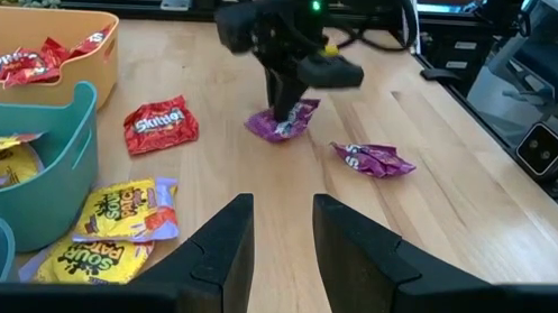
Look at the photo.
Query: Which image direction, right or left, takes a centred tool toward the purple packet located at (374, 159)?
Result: right
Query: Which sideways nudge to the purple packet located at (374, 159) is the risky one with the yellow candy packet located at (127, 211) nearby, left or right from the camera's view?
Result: left
